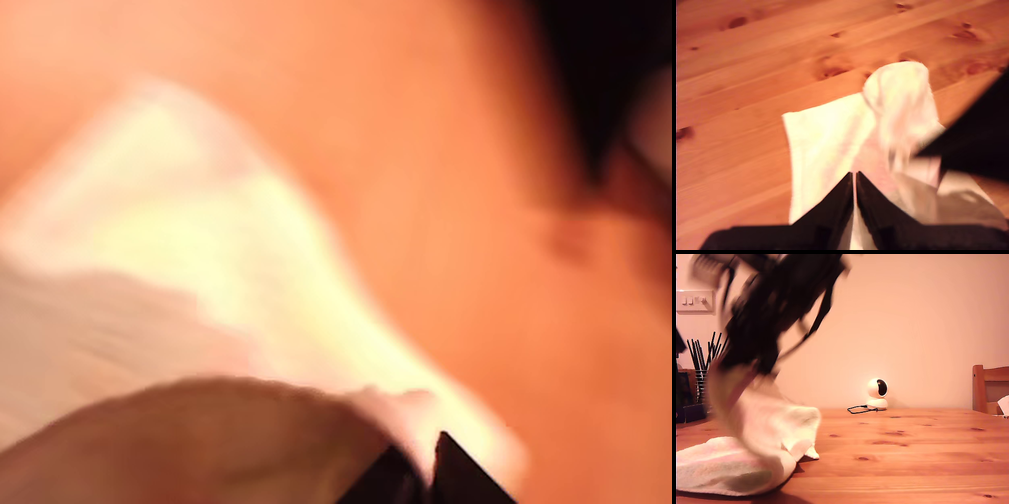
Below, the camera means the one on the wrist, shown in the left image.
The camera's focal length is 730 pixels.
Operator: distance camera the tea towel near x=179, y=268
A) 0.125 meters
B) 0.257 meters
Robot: B) 0.257 meters
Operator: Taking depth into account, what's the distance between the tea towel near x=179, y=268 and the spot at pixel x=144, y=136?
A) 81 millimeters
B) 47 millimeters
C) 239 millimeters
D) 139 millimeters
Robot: B) 47 millimeters
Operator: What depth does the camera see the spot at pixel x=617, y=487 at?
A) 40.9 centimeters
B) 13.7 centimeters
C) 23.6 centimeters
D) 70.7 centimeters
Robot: A) 40.9 centimeters
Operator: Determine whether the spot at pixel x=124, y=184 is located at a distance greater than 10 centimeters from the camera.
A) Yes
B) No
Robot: A) Yes
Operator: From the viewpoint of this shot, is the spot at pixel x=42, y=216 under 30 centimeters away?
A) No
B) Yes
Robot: B) Yes
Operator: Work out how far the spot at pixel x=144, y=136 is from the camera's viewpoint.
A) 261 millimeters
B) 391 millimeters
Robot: A) 261 millimeters
